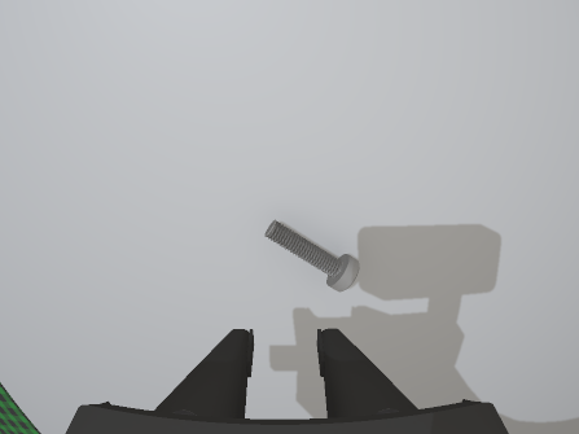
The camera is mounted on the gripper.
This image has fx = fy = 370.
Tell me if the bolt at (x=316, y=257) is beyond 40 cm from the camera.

no

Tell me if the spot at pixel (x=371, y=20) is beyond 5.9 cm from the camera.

yes

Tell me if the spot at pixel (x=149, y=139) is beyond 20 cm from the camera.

no

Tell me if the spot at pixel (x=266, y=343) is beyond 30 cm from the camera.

no

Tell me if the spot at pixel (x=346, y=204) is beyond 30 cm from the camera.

no

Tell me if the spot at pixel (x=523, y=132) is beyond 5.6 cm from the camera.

yes

